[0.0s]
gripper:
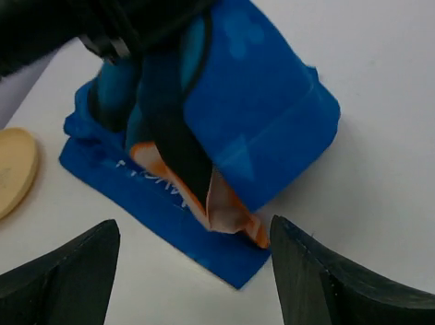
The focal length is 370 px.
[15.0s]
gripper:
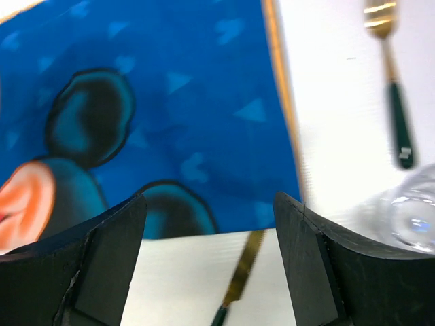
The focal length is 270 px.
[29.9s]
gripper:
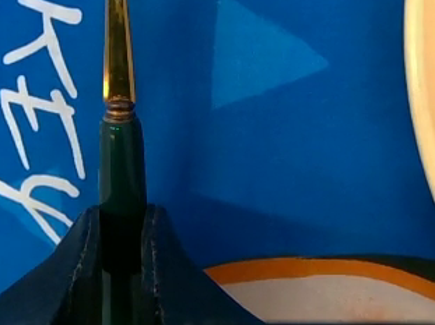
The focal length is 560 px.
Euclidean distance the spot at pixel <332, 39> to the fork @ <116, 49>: 5.4 cm
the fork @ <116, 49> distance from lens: 12.7 cm
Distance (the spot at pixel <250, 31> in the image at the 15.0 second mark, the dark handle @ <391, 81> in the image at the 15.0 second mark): 16.2 cm
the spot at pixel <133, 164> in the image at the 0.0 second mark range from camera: 52.1 cm
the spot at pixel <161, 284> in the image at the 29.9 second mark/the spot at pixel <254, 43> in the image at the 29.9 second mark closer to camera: The spot at pixel <161, 284> in the image at the 29.9 second mark
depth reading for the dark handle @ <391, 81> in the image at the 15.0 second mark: 26.1 cm
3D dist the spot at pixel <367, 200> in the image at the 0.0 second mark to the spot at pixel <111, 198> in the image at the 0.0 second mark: 33.5 cm
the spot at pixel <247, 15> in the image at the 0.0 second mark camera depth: 26.6 cm
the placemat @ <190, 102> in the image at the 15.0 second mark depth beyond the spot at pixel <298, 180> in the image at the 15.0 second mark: 5.7 cm
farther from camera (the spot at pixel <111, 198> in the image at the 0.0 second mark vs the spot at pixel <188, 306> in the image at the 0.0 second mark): The spot at pixel <111, 198> in the image at the 0.0 second mark
